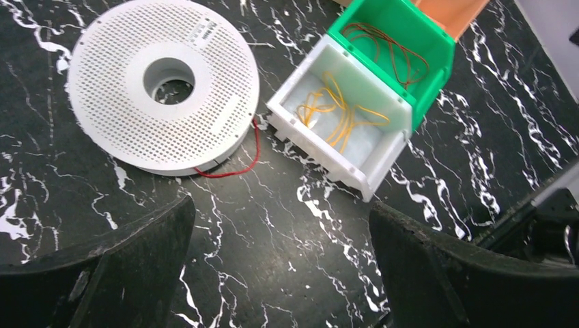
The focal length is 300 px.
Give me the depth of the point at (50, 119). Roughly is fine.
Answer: roughly 35 cm
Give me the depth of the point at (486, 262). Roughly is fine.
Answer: roughly 7 cm
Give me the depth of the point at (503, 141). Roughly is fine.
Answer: roughly 49 cm
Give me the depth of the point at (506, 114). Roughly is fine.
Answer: roughly 50 cm
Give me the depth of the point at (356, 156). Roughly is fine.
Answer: roughly 43 cm
